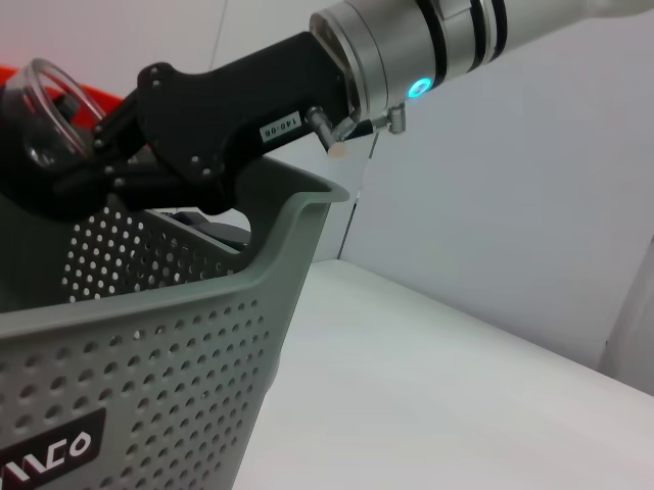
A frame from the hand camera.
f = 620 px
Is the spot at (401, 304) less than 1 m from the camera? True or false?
True.
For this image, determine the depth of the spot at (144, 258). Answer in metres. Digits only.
0.419
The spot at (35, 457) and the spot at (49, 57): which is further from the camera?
spot at (49, 57)
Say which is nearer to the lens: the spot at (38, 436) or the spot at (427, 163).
spot at (38, 436)
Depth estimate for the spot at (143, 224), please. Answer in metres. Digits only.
0.415
